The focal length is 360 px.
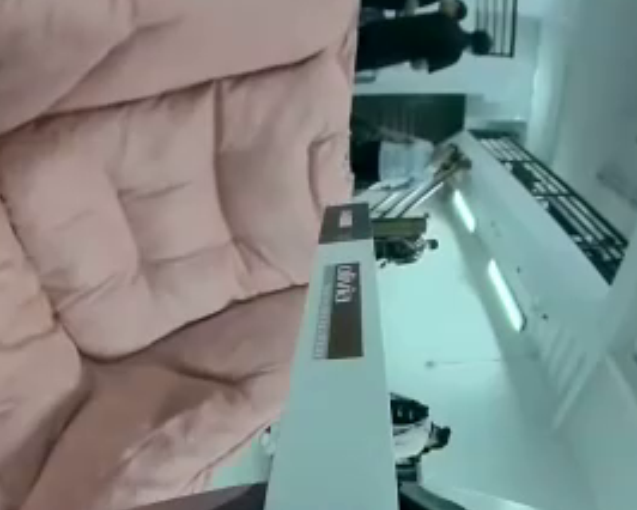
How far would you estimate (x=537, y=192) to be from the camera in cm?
421.1

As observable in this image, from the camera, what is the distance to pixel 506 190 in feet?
13.51

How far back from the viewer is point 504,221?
13.475ft

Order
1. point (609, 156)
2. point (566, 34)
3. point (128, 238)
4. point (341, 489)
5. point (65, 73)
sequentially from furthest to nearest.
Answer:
point (566, 34) > point (609, 156) > point (128, 238) > point (65, 73) > point (341, 489)

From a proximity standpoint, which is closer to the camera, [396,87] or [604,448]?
[604,448]

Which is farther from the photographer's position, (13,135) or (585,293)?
(585,293)

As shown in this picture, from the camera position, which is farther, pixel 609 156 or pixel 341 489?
pixel 609 156

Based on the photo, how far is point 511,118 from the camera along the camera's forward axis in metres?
5.15

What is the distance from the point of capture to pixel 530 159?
16.142ft

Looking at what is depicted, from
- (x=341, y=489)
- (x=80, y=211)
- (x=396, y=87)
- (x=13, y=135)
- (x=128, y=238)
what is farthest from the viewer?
(x=396, y=87)

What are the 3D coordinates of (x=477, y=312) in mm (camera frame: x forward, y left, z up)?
(3934, -1845, -637)

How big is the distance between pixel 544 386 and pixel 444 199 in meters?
3.23

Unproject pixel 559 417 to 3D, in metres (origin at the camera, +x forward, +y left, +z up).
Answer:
(2.601, -2.123, -1.381)

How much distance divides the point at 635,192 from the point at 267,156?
4.30 meters

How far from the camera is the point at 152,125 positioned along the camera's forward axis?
1.433 feet

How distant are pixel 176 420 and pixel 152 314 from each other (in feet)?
0.53

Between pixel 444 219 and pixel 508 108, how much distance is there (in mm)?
2017

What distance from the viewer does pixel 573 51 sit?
382.1 centimetres

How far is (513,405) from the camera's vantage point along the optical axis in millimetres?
2993

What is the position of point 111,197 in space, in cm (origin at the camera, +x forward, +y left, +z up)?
(45.4, 27.5, 8.2)

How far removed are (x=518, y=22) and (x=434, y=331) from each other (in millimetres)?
4375

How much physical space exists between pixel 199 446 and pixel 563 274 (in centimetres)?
338.4

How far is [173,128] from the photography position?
0.45 metres
